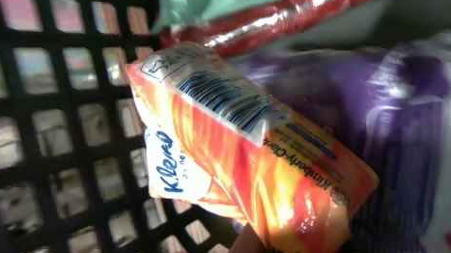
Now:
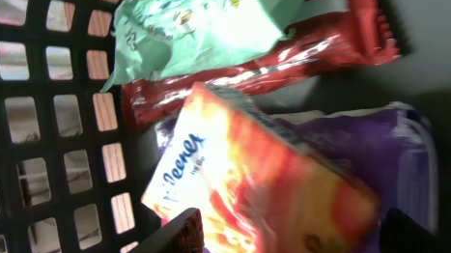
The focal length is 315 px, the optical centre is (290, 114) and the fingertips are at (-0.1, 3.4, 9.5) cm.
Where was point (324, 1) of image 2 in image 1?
out of view
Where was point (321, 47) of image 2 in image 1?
out of view
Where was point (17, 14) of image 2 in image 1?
out of view
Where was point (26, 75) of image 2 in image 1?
[78, 29]
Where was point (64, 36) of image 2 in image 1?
out of view
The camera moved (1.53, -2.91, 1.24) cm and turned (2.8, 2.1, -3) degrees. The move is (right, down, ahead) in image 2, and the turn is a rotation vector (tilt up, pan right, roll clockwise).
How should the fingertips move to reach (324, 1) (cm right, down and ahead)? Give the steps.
In image 1: out of view, so can't triangulate
Estimated depth ≈ 15.1 cm
Right of the camera = (x − centre x) × depth ÷ focal length = (324 − 290) × 15.1 ÷ 315 = 1.6 cm
Down from the camera = (y − centre y) × depth ÷ focal length = (1 − 114) × 15.1 ÷ 315 = -5.4 cm
From the fingertips = (right, down, depth) − fingertips = (1.6, -5.4, 15.1) − (-0.1, 3.4, 9.5) = (1.7, -8.8, 5.6) cm
Between the fingers? no
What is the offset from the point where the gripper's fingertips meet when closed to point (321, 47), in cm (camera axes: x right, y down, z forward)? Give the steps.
In image 1: out of view, so can't triangulate
Estimated depth ≈ 15.1 cm
Right of the camera = (x − centre x) × depth ÷ focal length = (321 − 290) × 15.1 ÷ 315 = 1.5 cm
Down from the camera = (y − centre y) × depth ÷ focal length = (47 − 114) × 15.1 ÷ 315 = -3.2 cm
From the fingertips = (right, down, depth) − fingertips = (1.5, -3.2, 15.1) − (-0.1, 3.4, 9.5) = (1.6, -6.6, 5.6) cm
Between the fingers? no
